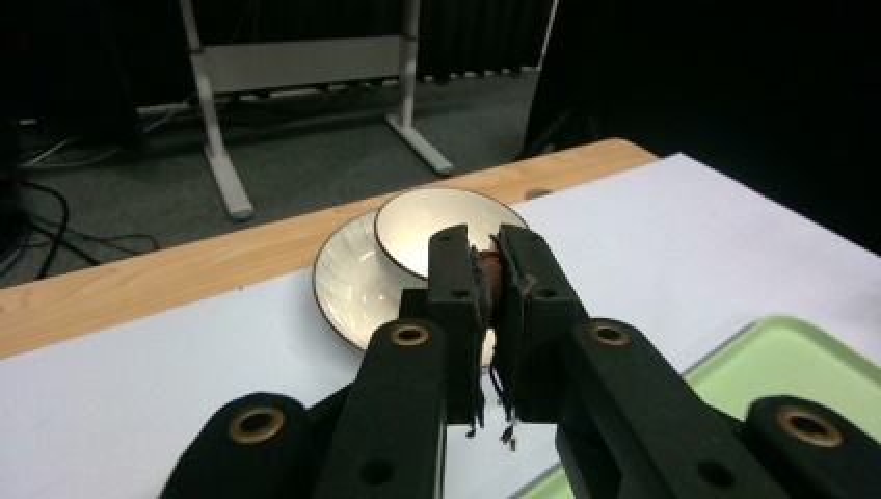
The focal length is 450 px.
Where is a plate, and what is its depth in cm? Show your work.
Position in the image: (422, 211)
Opposite edges: (384, 249), (492, 199)
Apparent span = √((492 - 384)² + (249 - 199)²) = 119 px
Physical span ≈ 9.5 cm
Distance from the camera = focal length × physical span / apparent span = 450 × 9.5 / 119 = 35.9 cm
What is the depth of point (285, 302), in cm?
34.7
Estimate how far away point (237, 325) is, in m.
0.326
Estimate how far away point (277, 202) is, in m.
1.493
